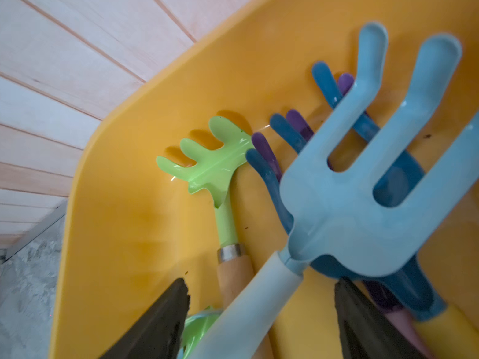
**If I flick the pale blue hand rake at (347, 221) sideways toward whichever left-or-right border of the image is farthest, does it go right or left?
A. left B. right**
A

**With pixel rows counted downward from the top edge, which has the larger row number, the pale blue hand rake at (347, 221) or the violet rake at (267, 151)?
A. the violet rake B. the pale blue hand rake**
B

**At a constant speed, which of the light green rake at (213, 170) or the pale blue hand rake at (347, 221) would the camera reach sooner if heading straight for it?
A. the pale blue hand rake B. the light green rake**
A

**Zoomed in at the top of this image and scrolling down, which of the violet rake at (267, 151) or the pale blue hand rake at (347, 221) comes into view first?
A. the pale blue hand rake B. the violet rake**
B

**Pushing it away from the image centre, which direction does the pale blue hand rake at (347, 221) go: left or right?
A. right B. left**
A

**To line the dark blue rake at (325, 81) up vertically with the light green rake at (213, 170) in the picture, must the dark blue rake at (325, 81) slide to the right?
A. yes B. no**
B

